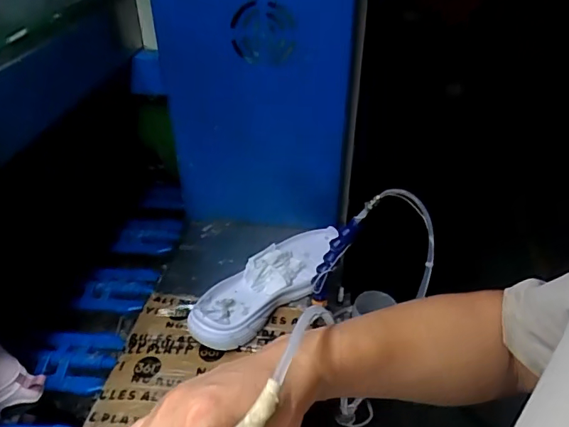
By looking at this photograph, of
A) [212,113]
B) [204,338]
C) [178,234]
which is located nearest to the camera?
[204,338]

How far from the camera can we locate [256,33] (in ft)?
2.071

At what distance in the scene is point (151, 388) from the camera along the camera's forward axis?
1.940ft

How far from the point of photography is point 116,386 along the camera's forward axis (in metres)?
0.595

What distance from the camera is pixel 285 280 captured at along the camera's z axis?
28.14 inches

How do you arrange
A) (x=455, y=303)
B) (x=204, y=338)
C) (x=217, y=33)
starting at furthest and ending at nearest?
1. (x=217, y=33)
2. (x=204, y=338)
3. (x=455, y=303)

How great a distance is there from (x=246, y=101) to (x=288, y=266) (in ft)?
0.883

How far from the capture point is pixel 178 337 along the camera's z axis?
65.4 cm

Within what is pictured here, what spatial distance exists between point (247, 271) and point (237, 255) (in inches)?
3.94

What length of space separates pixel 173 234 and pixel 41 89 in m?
0.329

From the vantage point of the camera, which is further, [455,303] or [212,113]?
[212,113]

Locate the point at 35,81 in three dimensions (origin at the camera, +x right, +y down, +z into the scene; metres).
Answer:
(-0.361, -0.192, 0.689)

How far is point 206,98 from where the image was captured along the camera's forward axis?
726 mm

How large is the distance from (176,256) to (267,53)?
0.363m

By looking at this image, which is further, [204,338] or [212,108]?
[212,108]

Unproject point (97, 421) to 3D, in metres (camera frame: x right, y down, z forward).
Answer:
(-0.220, 0.245, 0.559)

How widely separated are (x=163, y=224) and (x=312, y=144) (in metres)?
0.333

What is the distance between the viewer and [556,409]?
25.5cm

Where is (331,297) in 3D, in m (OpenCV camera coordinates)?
(0.079, 0.141, 0.794)

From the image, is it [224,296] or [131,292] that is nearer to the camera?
[224,296]

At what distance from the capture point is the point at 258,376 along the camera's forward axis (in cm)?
28.1

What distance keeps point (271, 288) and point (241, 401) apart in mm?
427

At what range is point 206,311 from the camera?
2.101 feet
